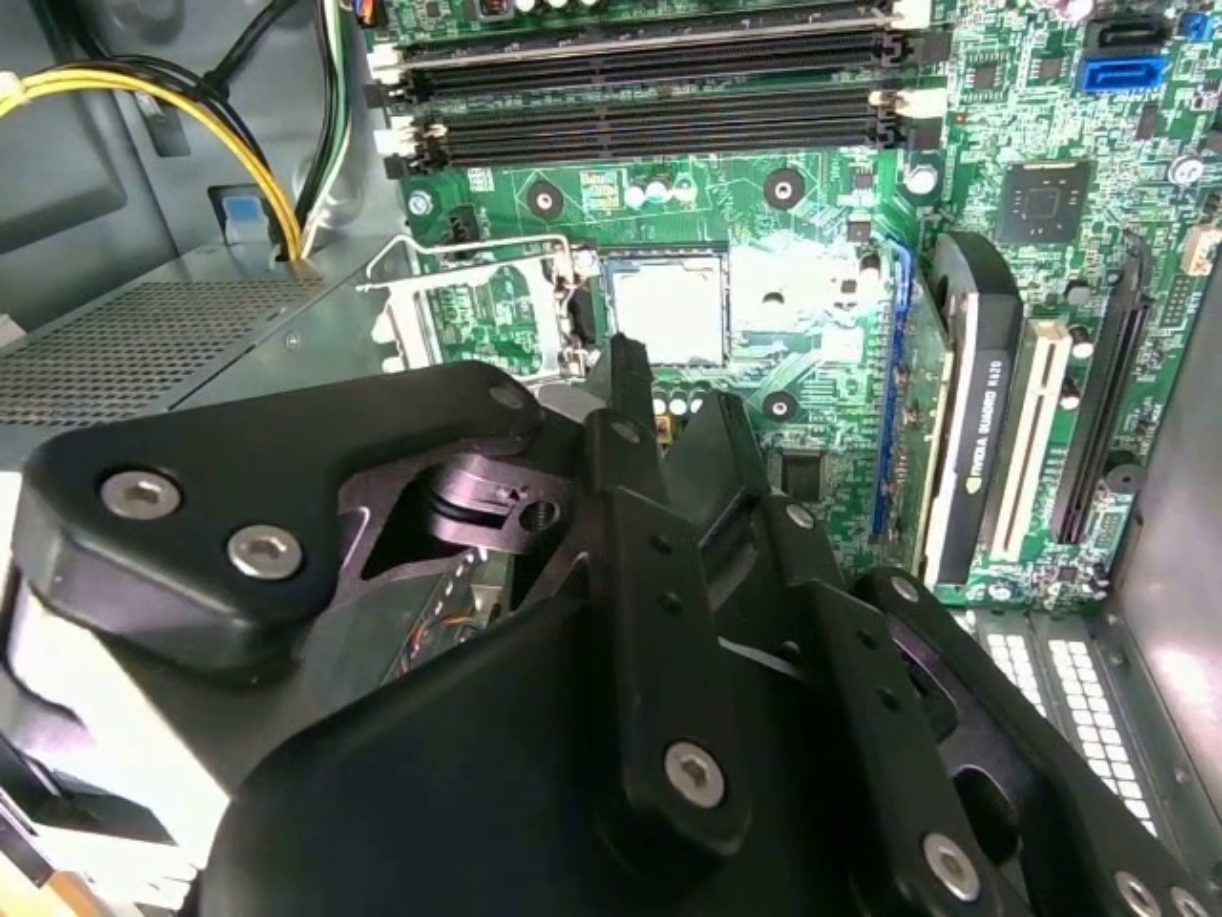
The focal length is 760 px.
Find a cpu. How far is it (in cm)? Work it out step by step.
Pixel: (667, 312)
Edge pixels: (607, 309), (727, 306)
Size in the image = √((727 - 607)² + (309 - 306)²) = 120 px
Real size ≈ 4.0 cm
Depth = focal length × real size / size in the image = 760 × 4.0 / 120 = 25.3 cm
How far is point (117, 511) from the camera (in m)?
0.066
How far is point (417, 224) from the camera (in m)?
0.257
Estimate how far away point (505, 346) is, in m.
0.277
